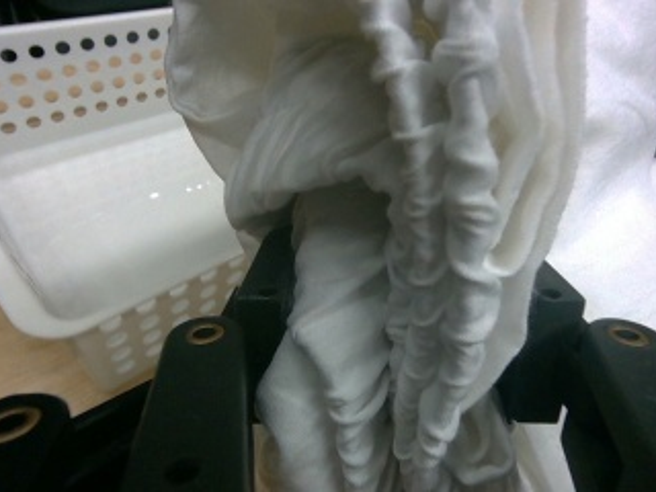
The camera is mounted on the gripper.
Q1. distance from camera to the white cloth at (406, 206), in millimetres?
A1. Roughly 66mm.

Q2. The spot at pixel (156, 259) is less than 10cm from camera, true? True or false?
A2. False.

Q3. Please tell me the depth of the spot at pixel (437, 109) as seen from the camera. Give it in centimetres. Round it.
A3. Roughly 6cm.

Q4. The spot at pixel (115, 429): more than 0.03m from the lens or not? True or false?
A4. True.

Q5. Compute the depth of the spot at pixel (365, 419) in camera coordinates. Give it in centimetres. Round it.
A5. Roughly 8cm.

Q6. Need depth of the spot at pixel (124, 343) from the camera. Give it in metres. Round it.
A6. Roughly 0.20m.

